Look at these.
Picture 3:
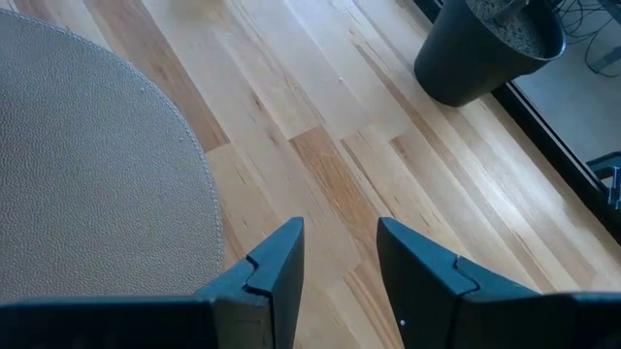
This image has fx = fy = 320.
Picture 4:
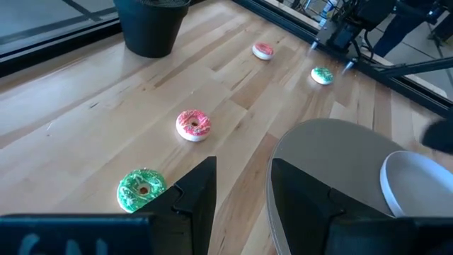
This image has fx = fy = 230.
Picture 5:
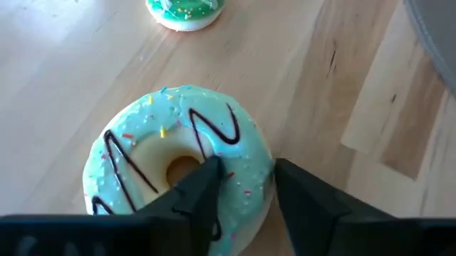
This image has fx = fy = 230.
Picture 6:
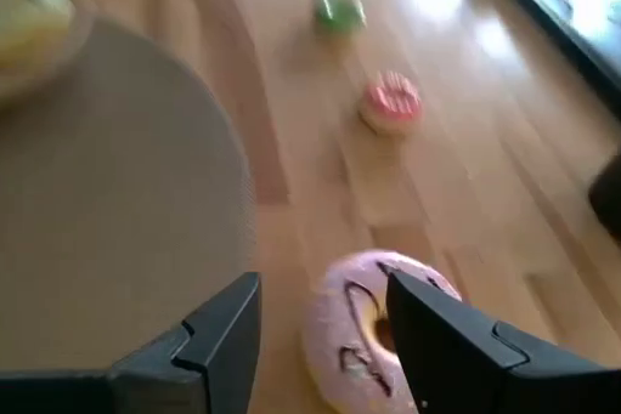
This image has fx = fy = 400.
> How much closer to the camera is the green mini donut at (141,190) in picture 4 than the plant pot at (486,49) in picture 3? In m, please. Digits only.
0.040
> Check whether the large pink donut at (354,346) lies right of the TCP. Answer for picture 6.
Yes.
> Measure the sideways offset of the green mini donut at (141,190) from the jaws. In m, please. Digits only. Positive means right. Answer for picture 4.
-0.099
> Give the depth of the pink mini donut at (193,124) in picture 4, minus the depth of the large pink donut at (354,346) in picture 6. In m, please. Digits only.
0.139
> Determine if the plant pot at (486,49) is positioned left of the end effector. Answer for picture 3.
No.
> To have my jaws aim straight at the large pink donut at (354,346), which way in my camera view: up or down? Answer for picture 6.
down
